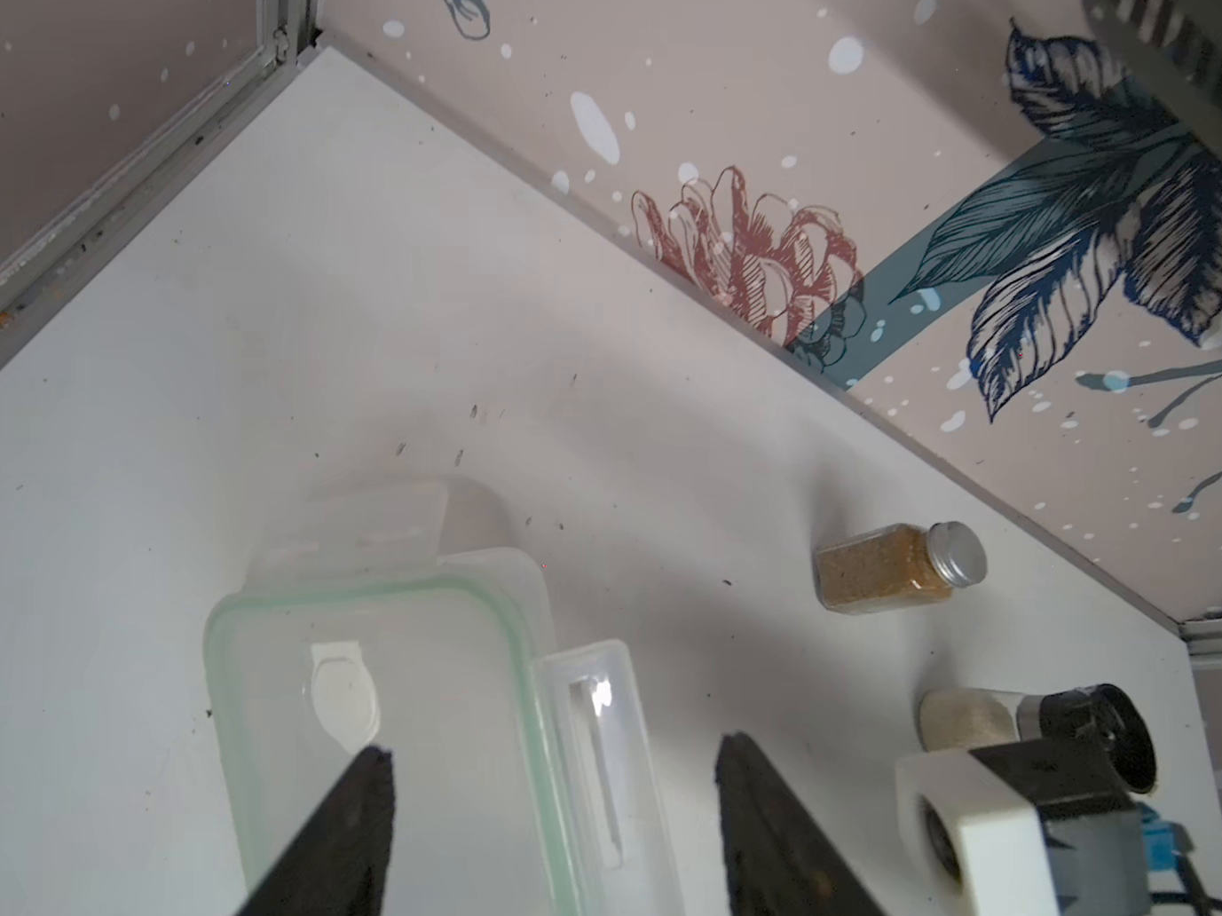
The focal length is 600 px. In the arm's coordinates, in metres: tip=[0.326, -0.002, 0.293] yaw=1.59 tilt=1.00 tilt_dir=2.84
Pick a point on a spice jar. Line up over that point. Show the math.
Spice jar: at (905, 564)
Going straight down, the gripper lands at: (323, 749)
Offset right in the picture ≈ 0.378 m
Offset up in the picture ≈ 0.111 m
Picture right, in the arm's axes = (cos(yaw), sin(yaw)) = (cos(1.59), sin(1.59)) = (-0.019, 1.000)
Picture up, in the arm's axes = (-sin(yaw), cos(yaw)) = (-1.000, -0.019)
Move = offset right × picture right + offset up × picture up = 0.378 × (-0.019, 1.000) + 0.111 × (-1.000, -0.019) = (-0.118, 0.376) m
New position = tip + move = (0.326, -0.002) + (-0.118, 0.376) = (0.208, 0.374) m
Distance to move = √((-0.118)² + 0.376²) = 0.394 m
Already lined up (within 0.02 m)? 0.394 ≥ 0.02, so no
